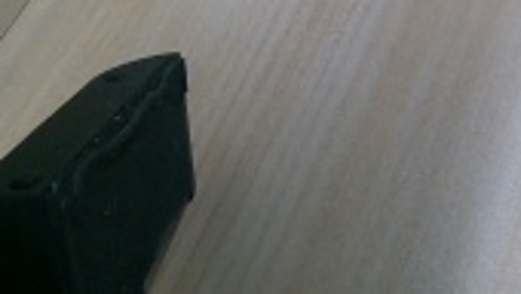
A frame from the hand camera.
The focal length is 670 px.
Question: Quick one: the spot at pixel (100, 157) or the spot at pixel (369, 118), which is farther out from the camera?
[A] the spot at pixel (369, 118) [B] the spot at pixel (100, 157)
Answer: [A]

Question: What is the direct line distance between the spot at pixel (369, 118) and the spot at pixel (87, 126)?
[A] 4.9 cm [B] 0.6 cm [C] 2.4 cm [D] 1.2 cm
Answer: [A]

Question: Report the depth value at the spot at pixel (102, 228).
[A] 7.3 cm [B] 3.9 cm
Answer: [A]

